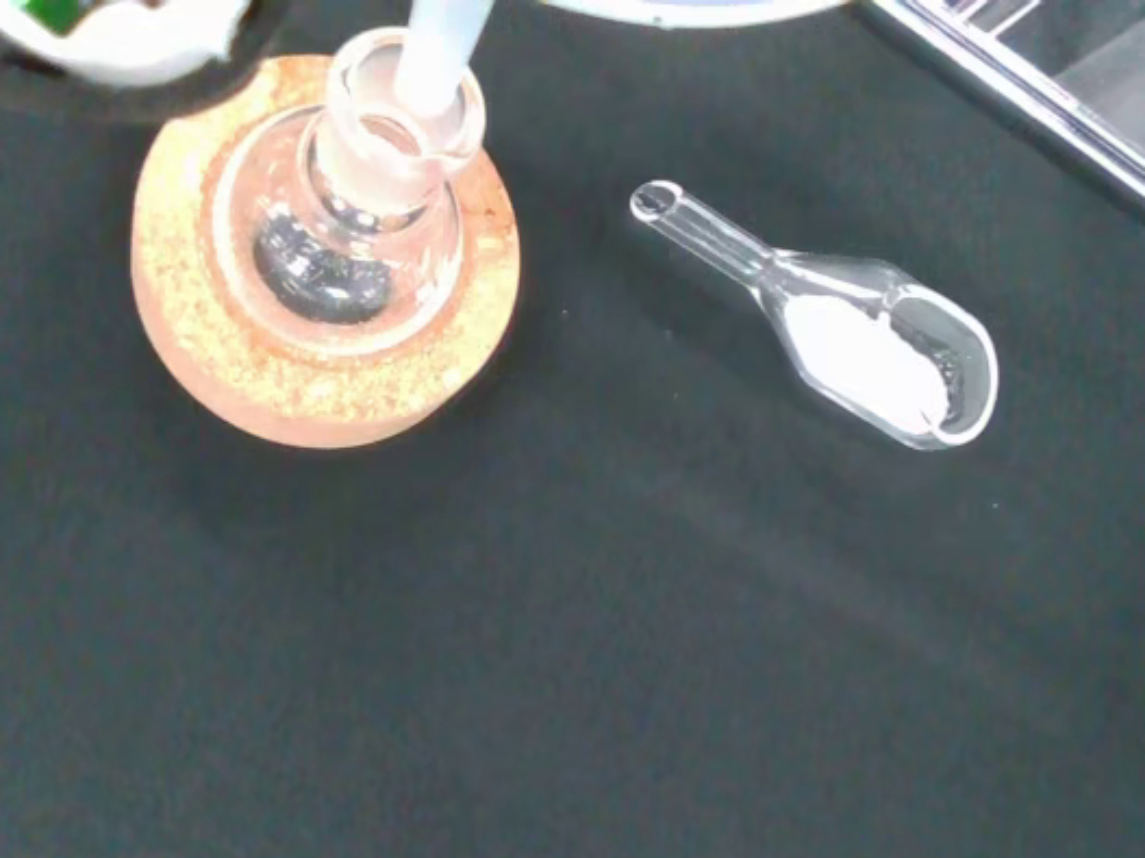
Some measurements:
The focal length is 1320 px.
Measured across, the small round-bottom flask comes to 79 mm.
Measured from the camera, the small round-bottom flask is 262 mm away.
